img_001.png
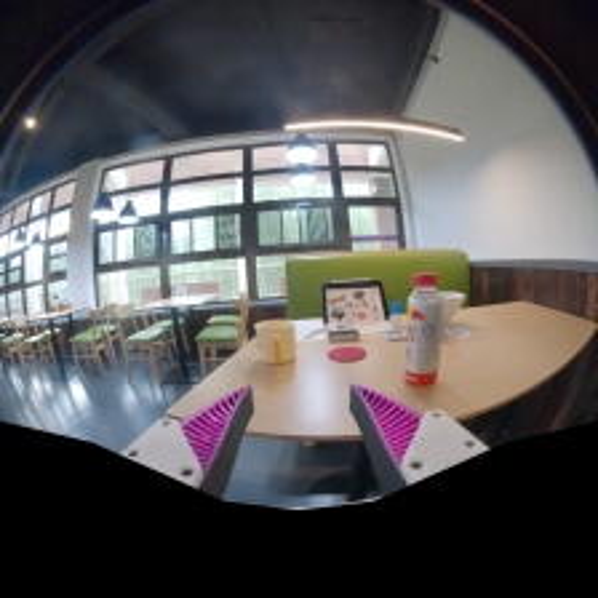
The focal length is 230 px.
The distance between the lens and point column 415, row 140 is 207 centimeters.
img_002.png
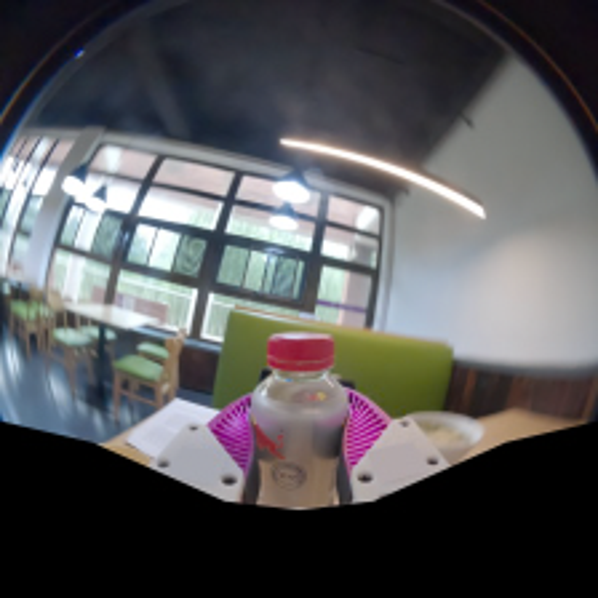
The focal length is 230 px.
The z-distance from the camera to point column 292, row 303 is 287 centimeters.
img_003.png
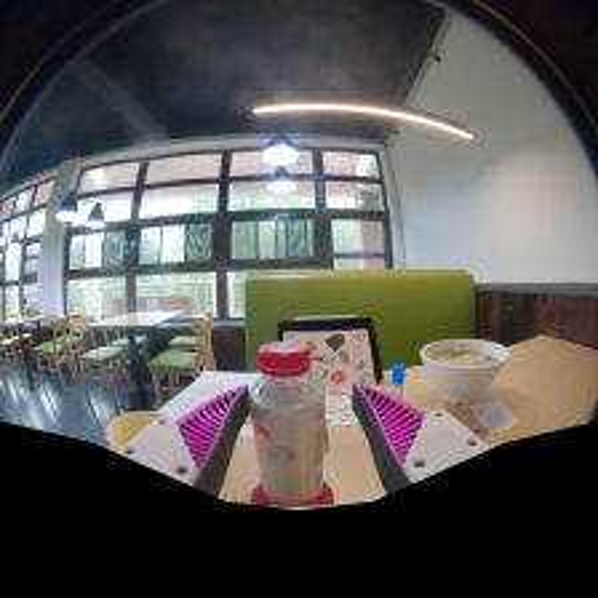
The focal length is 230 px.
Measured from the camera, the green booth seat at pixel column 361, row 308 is 127 centimeters away.
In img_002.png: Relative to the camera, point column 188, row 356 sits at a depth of 229 centimeters.
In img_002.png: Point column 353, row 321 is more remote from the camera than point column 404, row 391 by 177 centimeters.
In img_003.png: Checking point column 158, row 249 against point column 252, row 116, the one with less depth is point column 252, row 116.
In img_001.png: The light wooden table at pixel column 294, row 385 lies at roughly 40 centimeters from the camera.
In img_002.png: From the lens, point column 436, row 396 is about 122 centimeters away.
